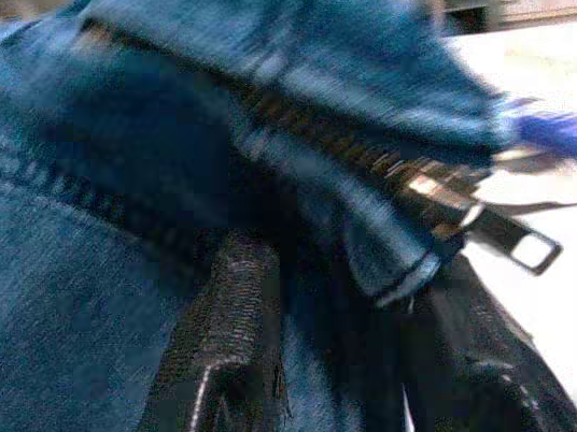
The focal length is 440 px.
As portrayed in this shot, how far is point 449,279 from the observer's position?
0.07 m

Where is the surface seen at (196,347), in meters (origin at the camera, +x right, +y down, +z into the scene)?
(-0.013, 0.019, 0.062)

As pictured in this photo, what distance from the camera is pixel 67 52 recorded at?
0.08 metres

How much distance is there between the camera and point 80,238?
96 millimetres

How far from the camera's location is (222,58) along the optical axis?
0.227 ft

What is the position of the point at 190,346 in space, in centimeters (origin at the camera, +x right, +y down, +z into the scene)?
(-1.4, 1.9, 6.3)

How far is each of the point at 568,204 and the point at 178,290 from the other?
28.4 cm

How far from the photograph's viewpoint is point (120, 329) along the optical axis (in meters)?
0.10

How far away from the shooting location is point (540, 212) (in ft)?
0.95

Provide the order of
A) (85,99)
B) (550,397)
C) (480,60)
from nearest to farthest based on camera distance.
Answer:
(550,397) → (85,99) → (480,60)

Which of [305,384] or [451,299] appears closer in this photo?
[451,299]

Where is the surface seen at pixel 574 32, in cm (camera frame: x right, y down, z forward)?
(19.8, -12.7, 29.5)

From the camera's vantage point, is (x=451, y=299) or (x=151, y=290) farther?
(x=151, y=290)

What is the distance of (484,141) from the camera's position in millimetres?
60

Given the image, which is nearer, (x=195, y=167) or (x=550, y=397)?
(x=550, y=397)

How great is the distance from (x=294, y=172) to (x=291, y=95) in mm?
13

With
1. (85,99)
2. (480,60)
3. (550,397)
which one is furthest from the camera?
(480,60)

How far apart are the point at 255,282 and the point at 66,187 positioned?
0.174 ft

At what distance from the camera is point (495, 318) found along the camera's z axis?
63mm

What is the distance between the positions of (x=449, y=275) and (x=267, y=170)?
3.5 centimetres

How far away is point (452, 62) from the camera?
62 millimetres

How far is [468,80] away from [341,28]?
0.79 inches

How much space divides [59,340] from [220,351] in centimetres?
5.1
